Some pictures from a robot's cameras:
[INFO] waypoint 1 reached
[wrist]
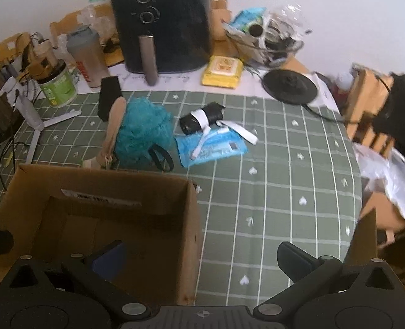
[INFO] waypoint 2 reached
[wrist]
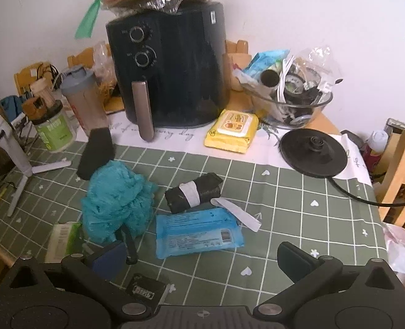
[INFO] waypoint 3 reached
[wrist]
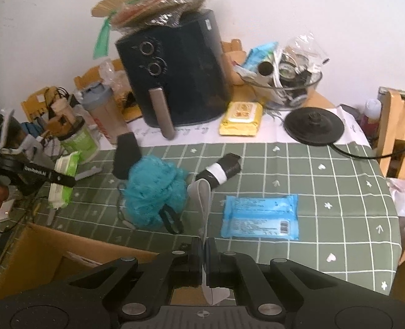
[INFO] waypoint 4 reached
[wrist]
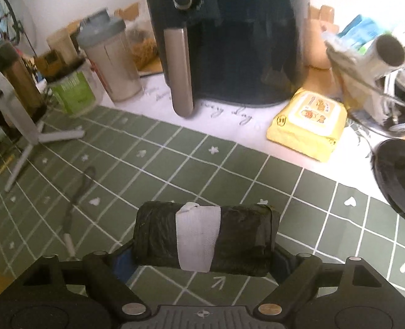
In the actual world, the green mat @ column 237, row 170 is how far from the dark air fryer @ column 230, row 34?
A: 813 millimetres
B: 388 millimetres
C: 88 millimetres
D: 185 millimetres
D: 185 millimetres
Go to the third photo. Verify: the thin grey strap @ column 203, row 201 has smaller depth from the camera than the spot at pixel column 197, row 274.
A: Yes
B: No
B: No
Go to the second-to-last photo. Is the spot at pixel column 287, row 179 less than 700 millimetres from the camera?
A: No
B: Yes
B: Yes
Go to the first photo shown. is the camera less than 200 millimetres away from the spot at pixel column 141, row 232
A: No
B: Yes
A: No
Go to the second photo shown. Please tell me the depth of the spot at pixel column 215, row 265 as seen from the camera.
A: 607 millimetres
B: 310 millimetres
B: 310 millimetres
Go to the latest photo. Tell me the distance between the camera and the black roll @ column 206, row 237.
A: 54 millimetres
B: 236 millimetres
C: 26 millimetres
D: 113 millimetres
D: 113 millimetres
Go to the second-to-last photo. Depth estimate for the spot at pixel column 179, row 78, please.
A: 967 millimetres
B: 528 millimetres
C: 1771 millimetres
B: 528 millimetres
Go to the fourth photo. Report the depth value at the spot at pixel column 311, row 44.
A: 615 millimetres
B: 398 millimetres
B: 398 millimetres
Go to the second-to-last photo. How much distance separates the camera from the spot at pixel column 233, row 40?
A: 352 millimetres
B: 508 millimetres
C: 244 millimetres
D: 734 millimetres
D: 734 millimetres
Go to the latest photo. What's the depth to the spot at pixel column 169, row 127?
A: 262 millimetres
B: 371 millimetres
B: 371 millimetres
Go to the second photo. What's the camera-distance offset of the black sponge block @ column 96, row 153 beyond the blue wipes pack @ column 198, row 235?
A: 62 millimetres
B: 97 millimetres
B: 97 millimetres
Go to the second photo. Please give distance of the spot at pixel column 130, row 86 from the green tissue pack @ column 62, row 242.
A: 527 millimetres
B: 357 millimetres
B: 357 millimetres
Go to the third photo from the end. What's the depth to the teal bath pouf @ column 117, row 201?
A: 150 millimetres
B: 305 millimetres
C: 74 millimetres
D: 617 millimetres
B: 305 millimetres
